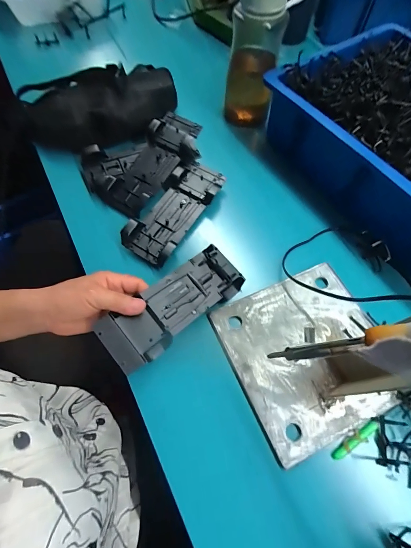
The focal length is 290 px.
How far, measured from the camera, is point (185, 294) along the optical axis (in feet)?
1.235

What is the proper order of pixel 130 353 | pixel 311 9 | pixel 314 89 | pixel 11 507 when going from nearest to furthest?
pixel 11 507 → pixel 130 353 → pixel 314 89 → pixel 311 9

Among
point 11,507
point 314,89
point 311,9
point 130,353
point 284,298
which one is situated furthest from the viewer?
point 311,9

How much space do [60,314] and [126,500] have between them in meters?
0.263

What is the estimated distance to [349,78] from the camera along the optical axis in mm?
454

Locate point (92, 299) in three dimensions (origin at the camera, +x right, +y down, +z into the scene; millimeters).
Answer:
(-128, 29, 327)

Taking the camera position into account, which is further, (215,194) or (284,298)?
(215,194)

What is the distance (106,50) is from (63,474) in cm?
78.8

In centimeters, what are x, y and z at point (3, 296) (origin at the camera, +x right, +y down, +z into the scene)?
(-23.3, 2.6, 33.4)

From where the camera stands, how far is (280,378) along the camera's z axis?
0.358 m

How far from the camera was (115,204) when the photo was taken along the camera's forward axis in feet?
1.534

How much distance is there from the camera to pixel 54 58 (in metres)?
0.674

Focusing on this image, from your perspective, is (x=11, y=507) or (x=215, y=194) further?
(x=215, y=194)

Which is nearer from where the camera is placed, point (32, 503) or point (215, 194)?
point (32, 503)

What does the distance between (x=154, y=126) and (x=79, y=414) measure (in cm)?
46.7

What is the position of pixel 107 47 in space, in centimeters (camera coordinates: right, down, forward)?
(-22.0, -50.7, 64.8)

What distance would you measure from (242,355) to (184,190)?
0.273 m

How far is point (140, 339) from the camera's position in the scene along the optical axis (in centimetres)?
34.7

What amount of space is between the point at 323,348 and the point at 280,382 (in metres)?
0.140

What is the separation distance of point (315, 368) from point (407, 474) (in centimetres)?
14.0

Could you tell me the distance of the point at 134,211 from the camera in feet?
1.491

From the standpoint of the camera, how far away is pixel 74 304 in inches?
12.73

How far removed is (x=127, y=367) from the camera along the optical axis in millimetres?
333
